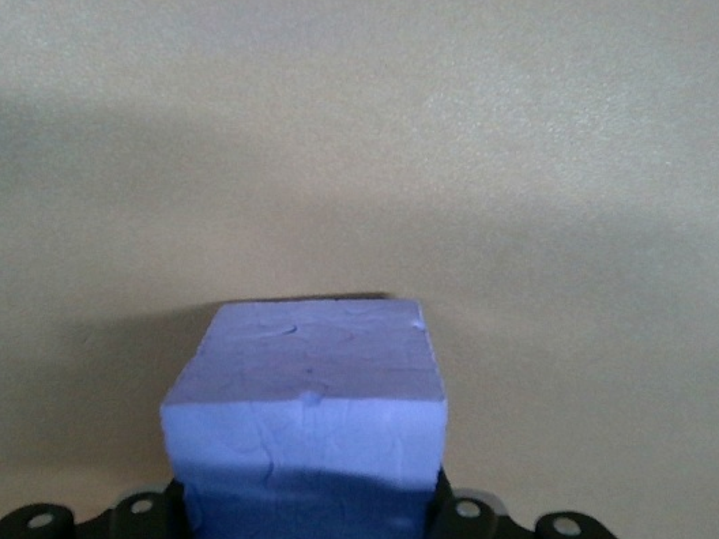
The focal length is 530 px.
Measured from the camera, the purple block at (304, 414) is 11.1 centimeters away.
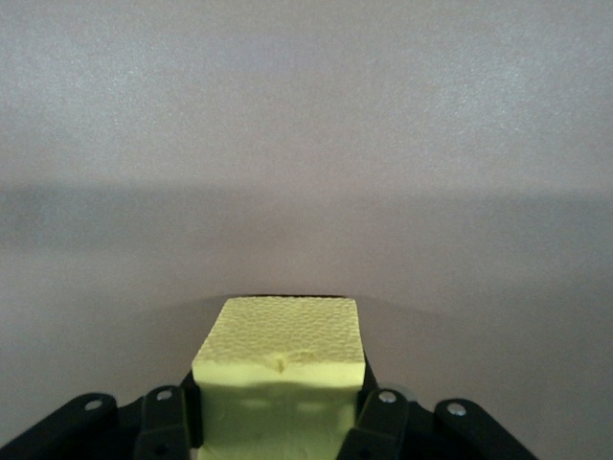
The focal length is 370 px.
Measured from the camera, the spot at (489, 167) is 16.3 centimeters away.
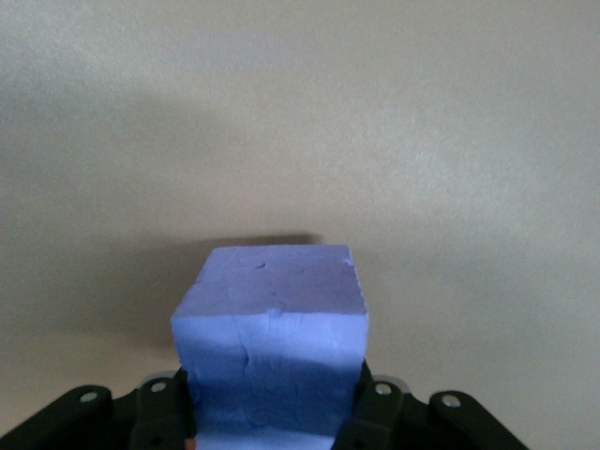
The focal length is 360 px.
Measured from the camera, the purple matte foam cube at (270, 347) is 11.4 centimeters away.
